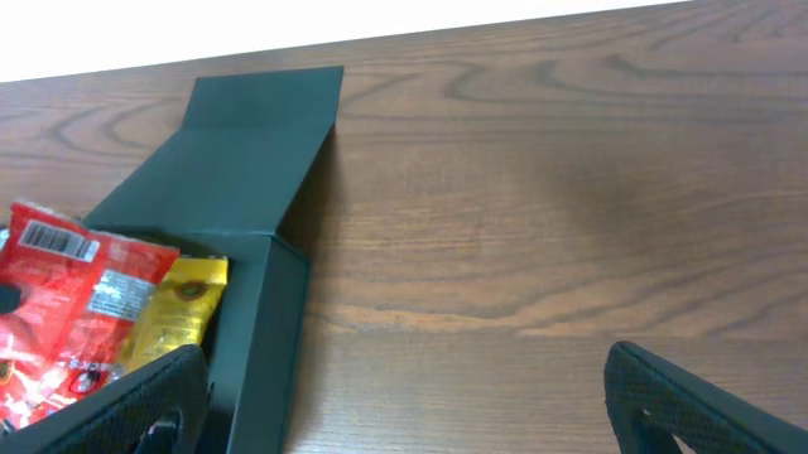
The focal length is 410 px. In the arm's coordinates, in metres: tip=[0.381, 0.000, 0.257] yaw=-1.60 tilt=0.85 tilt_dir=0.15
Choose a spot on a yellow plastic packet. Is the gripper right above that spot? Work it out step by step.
Yellow plastic packet: at (174, 315)
Going straight down, the gripper lands at: (463, 393)
Offset right in the picture ≈ -0.257 m
Offset up in the picture ≈ 0.064 m
Picture right, in the arm's axes = (cos(yaw), sin(yaw)) = (cos(-1.60), sin(-1.60)) = (-0.029, -1.000)
Picture up, in the arm's axes = (-sin(yaw), cos(yaw)) = (1.000, -0.029)
Move = offset right * picture right + offset up * picture up = -0.257 * (-0.029, -1.000) + 0.064 * (1.000, -0.029) = (0.071, 0.255) m
Goal = tip + move = (0.381, 0.000) + (0.071, 0.255) = (0.452, 0.255) m
Distance to move = sqrt(0.071^2 + 0.255^2) = 0.265 m
Lined up (within 0.02 m)? 0.265 >= 0.02, so no
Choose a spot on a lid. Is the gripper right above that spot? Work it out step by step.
Lid: at (215, 184)
Going straight down, the gripper lands at: (463, 393)
Offset right in the picture ≈ -0.221 m
Offset up in the picture ≈ 0.182 m
Picture right, in the arm's axes = (cos(yaw), sin(yaw)) = (cos(-1.60), sin(-1.60)) = (-0.029, -1.000)
Picture up, in the arm's axes = (-sin(yaw), cos(yaw)) = (1.000, -0.029)
Move = offset right * picture right + offset up * picture up = -0.221 * (-0.029, -1.000) + 0.182 * (1.000, -0.029) = (0.188, 0.216) m
Goal = tip + move = (0.381, 0.000) + (0.188, 0.216) = (0.569, 0.216) m
Distance to move = sqrt(0.188^2 + 0.216^2) = 0.286 m
Lined up (within 0.02 m)? 0.286 >= 0.02, so no
